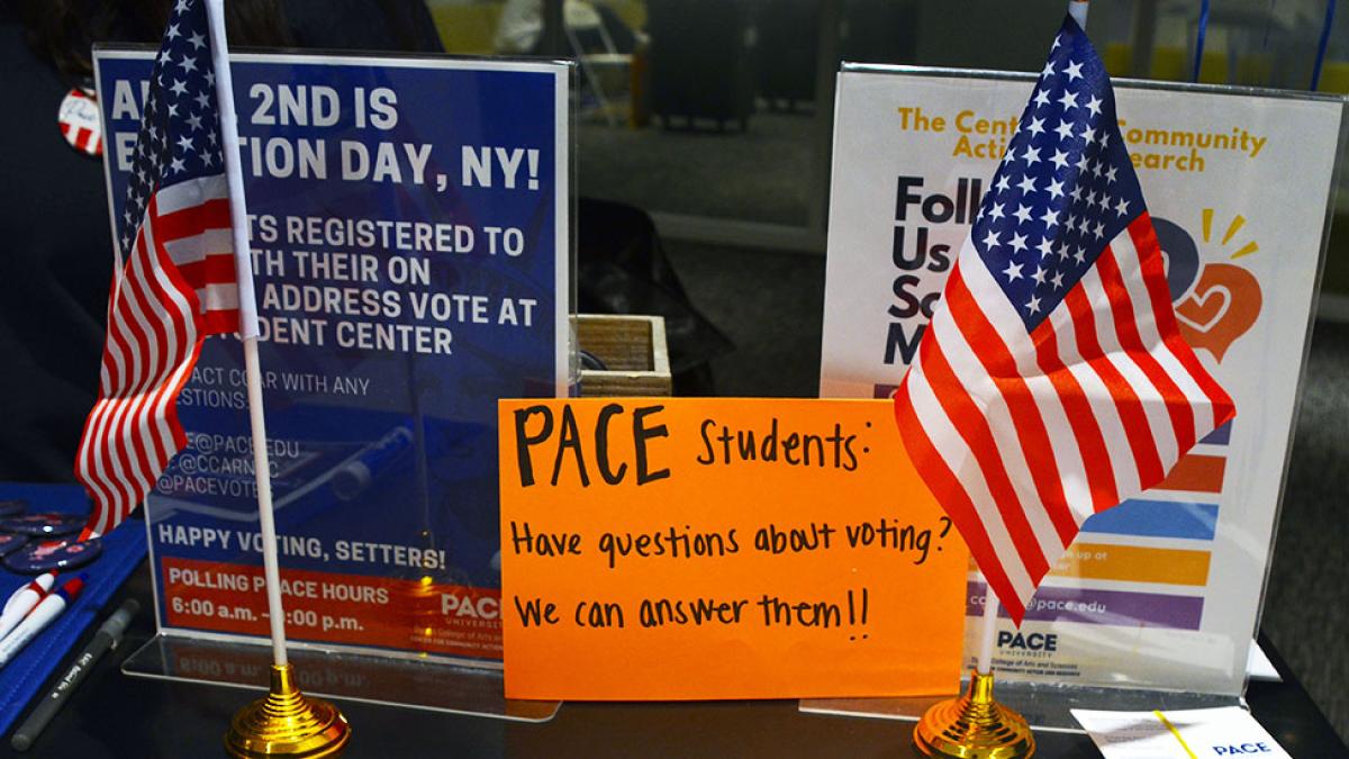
Input: Estimate the actual length of the clear acrylic sign holder @ (370, 370). I need it in centimetres.
Output: 28.3
Input: Sanity check: how long is the orange handwritten sign really? I need it in centimetres.
Output: 20.3
Input: Calculate the distance from the american flag @ (1051, 342) to the orange handwritten sign @ (722, 552). I need it in centimetres.
Output: 17.2
